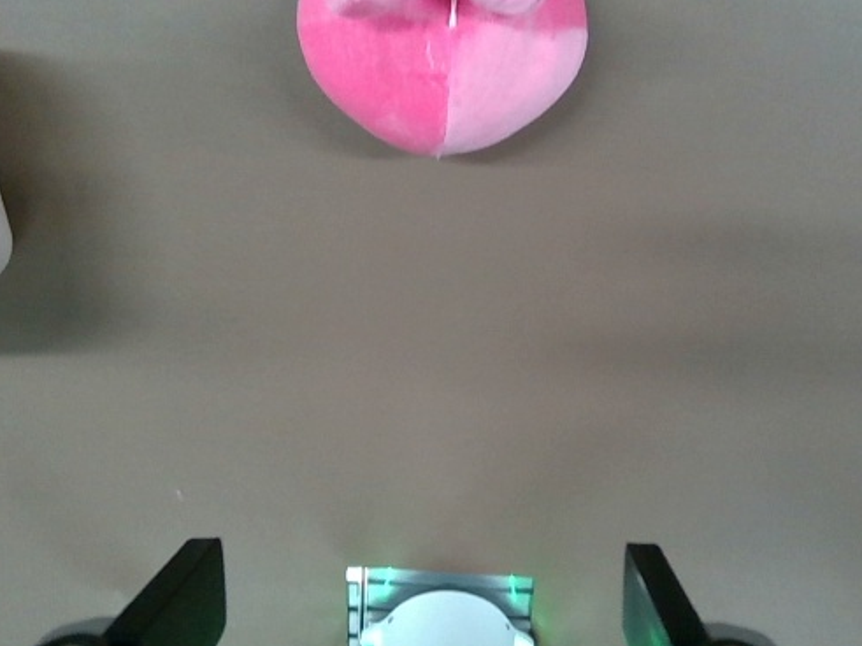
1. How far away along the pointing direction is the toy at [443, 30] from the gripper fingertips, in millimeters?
239 millimeters.
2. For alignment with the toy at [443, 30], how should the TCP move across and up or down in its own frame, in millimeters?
6 millimeters left; 190 millimeters up.
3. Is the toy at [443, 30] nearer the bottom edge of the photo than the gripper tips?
No.
